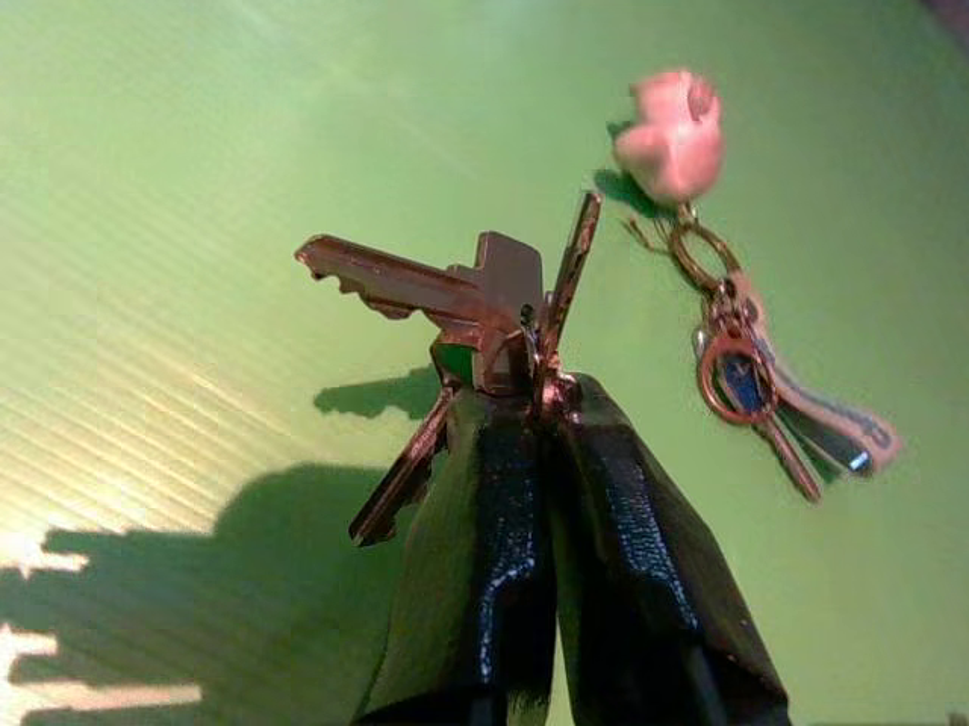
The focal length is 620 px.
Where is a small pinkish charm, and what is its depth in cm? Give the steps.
Location: (671, 152)
Endpoints: (668, 71), (668, 206)
Size in pixels = 206 − 71 = 135 px
Real size ≈ 3.8 cm
Depth = focal length × real size / size in pixels = 620 × 3.8 / 135 = 17.5 cm
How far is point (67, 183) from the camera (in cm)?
11.3
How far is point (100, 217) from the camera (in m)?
0.113
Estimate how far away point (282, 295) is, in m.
0.123
